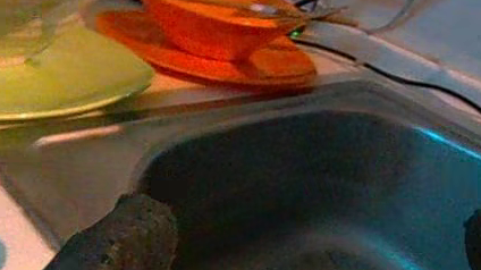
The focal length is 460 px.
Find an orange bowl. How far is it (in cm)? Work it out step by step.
Position in the image: (211, 32)
Endpoints: (141, 0), (284, 35)
Size in pixels = sqrt((284 - 141)**2 + (35 - 0)**2) = 147 px
Actual size ~ 13.2 cm
Distance = focal length * actual size / size in pixels = 460 * 13.2 / 147 = 41.3 cm
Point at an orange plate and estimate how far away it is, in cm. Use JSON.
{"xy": [279, 64], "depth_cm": 47.3}
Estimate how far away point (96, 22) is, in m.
0.44
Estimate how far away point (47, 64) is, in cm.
32.4
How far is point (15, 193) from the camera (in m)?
0.22
